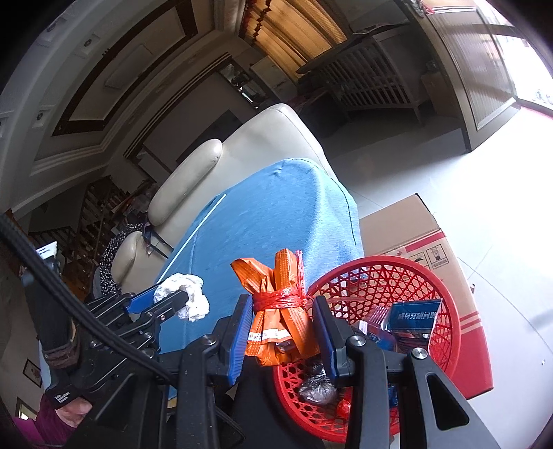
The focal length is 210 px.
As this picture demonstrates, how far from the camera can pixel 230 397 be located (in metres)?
0.27

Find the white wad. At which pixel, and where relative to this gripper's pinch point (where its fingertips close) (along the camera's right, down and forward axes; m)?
(190,301), offset (-0.092, 0.022, 0.067)

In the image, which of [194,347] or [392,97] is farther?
[392,97]

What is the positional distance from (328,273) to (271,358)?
0.706 feet

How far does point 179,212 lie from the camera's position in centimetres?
94.7

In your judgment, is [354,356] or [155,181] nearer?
[354,356]

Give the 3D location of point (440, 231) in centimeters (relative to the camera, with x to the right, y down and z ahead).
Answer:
(32.4, -2.4, 34.1)

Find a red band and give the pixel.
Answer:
(425, 241)

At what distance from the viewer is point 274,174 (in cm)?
62.4

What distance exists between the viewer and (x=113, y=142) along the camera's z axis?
124.08 inches

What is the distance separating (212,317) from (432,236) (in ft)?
1.47

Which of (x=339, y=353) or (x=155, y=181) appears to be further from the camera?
(x=155, y=181)

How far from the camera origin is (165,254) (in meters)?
1.02

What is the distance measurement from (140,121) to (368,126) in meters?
4.57

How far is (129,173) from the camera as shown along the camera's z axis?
389.6 centimetres

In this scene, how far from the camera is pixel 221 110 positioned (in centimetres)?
383.7

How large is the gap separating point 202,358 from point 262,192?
551 millimetres

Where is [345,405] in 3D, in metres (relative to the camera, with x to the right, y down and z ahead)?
(0.071, 0.177, 0.174)

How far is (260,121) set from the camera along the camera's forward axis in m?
0.83

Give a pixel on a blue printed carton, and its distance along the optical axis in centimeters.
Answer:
[415, 316], 19.0 centimeters
